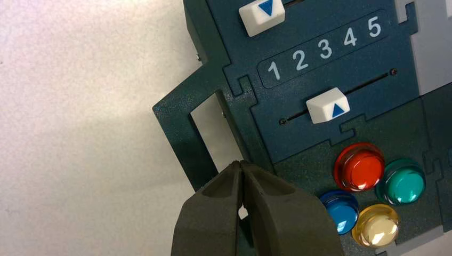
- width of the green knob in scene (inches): 1.0
